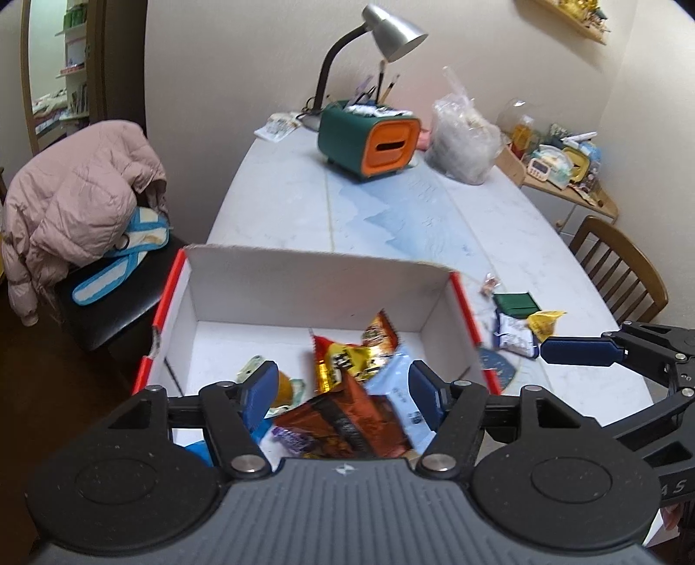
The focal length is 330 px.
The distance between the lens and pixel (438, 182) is 75.7 cm.
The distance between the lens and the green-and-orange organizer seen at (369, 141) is 58.2 cm.
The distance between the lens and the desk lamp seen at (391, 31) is 61.2 cm.
